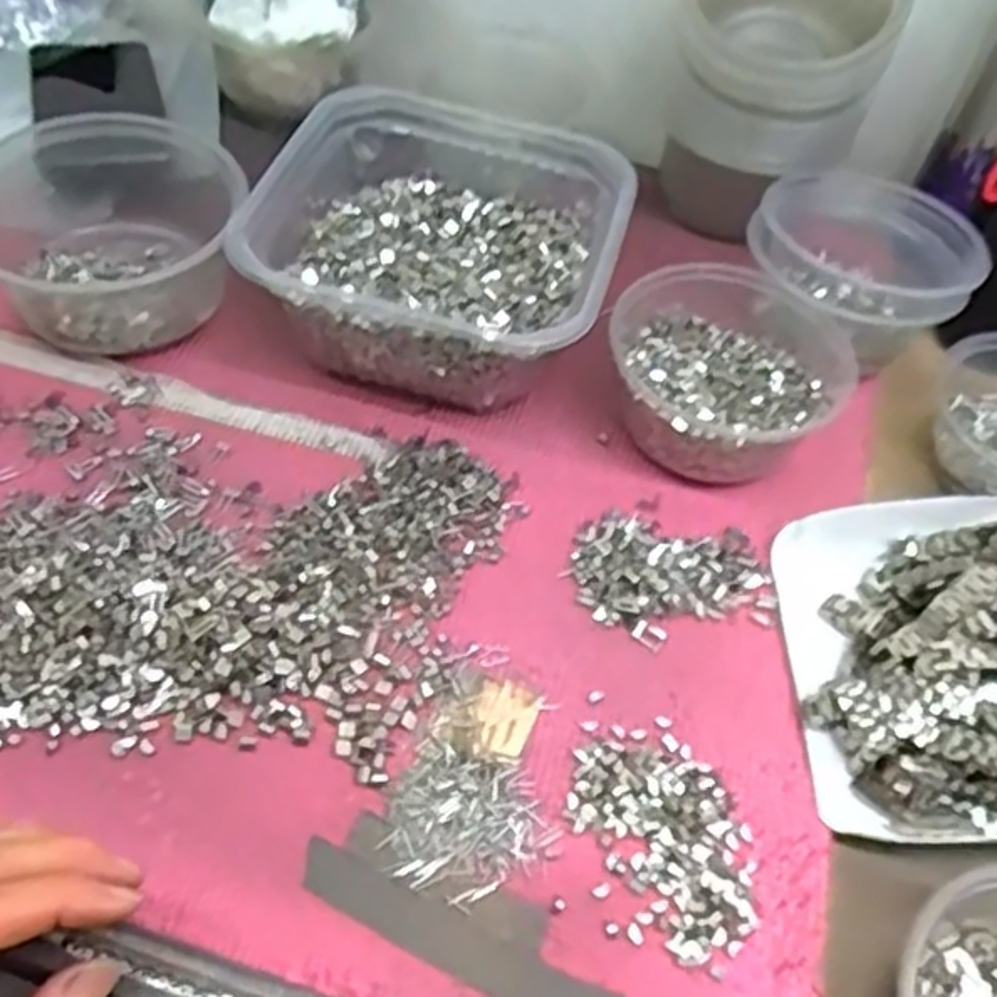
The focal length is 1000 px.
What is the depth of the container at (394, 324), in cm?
52.1
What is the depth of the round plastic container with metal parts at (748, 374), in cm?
50.0
